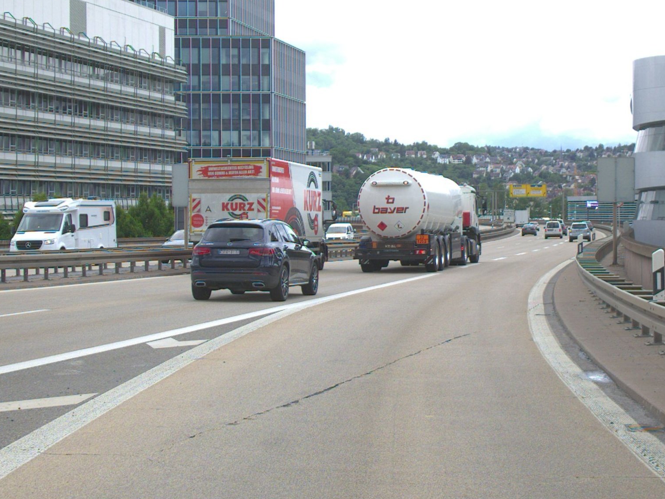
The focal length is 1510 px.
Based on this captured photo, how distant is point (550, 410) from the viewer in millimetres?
13117

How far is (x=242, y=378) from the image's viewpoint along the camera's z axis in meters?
15.2

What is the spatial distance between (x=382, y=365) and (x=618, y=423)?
4.81 metres

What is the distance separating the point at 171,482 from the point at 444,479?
1726 millimetres

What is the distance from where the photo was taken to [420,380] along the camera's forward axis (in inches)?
610

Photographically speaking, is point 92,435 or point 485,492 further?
point 92,435

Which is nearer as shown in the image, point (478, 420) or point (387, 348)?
point (478, 420)

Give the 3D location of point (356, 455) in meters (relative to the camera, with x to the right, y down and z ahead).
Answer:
(0.17, 1.40, 10.34)

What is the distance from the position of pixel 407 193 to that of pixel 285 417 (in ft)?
117

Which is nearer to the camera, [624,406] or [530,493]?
[530,493]

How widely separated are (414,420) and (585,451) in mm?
1874

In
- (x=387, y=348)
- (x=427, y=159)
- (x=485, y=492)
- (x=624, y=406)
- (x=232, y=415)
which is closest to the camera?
(x=485, y=492)

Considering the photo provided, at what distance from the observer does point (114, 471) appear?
950 cm

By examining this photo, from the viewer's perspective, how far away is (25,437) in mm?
10832

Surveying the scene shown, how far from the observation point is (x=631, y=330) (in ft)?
69.4

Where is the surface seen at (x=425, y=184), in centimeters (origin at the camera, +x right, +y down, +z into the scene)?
(294, -205, 4759)

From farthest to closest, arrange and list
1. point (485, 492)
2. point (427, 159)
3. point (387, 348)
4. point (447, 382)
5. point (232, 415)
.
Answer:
point (427, 159) > point (387, 348) > point (447, 382) > point (232, 415) > point (485, 492)

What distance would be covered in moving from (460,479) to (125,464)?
2.16m

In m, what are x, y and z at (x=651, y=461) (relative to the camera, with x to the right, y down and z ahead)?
(2.19, 1.45, 10.42)

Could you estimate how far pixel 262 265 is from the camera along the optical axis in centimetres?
2843

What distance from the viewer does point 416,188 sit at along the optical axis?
1877 inches

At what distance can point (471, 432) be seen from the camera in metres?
11.6

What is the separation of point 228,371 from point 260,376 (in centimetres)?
58
